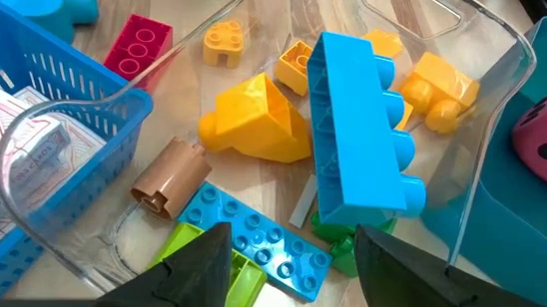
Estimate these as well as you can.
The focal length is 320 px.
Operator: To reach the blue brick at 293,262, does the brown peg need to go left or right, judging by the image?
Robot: Right
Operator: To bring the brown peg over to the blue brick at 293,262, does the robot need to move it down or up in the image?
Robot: Down
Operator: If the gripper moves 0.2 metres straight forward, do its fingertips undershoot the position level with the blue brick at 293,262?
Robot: No
